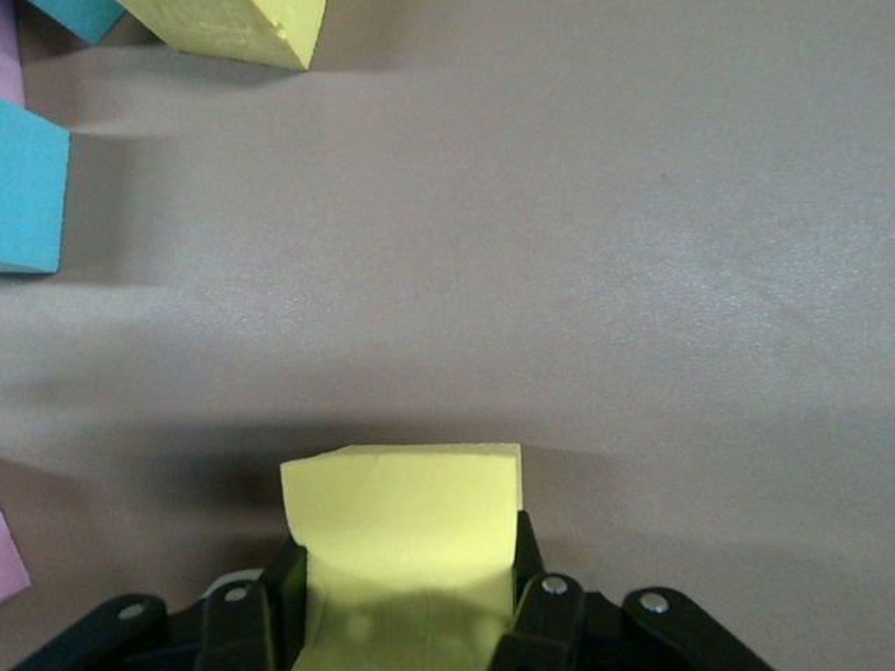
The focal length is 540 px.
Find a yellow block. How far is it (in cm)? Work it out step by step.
Location: (406, 527)
Edges: (309, 557), (512, 557)
Size in the image = 512 - 309 = 203 px
Actual size ≈ 4.9 cm
Depth = focal length × actual size / size in the image = 540 × 4.9 / 203 = 13.0 cm
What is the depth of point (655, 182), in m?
0.18
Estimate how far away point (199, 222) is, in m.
0.21
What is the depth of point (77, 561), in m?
0.21
